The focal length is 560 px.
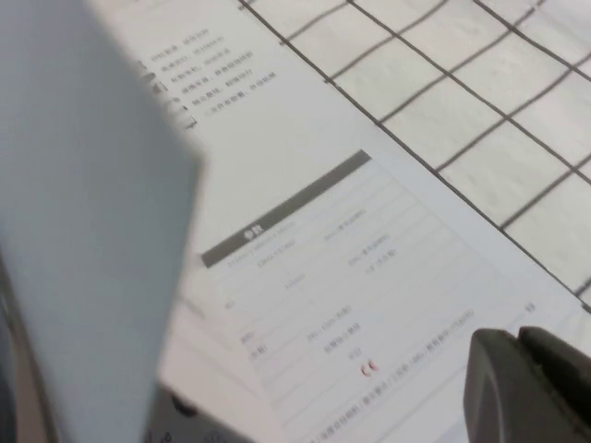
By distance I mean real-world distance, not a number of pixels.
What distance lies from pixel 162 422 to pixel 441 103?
0.255 m

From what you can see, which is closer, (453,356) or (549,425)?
(549,425)

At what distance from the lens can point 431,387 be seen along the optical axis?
0.266 m

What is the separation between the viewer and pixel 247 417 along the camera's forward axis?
0.858ft

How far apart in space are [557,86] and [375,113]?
118 millimetres

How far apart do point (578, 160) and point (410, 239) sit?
0.116m

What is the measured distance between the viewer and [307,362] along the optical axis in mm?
273

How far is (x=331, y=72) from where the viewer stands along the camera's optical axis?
1.262 feet

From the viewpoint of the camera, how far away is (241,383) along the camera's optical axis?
27.0cm

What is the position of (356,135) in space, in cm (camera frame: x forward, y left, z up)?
(35.4, -4.1, 6.0)

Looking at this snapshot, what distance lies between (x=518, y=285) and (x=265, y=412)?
0.475 feet

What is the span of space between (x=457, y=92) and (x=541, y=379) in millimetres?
310

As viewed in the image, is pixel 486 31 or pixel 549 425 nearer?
pixel 549 425

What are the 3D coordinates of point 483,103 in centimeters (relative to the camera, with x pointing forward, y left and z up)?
(36.1, -12.3, 8.1)

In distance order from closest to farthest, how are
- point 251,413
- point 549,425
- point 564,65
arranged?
point 549,425 → point 251,413 → point 564,65

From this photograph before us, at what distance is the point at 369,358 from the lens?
0.272 metres

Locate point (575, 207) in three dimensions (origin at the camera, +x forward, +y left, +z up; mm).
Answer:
(315, -159, 12)

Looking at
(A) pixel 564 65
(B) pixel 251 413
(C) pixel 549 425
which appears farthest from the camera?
(A) pixel 564 65

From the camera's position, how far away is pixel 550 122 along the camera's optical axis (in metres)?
0.348

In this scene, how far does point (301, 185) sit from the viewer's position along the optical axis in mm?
332

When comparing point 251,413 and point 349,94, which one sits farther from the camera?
point 349,94

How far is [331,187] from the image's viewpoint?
0.330m

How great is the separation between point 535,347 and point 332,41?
0.338m
